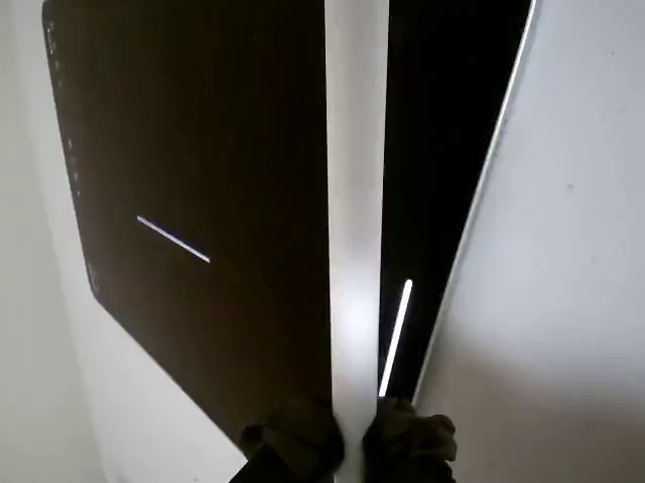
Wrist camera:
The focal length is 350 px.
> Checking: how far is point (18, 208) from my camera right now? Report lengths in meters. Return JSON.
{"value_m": 0.391}
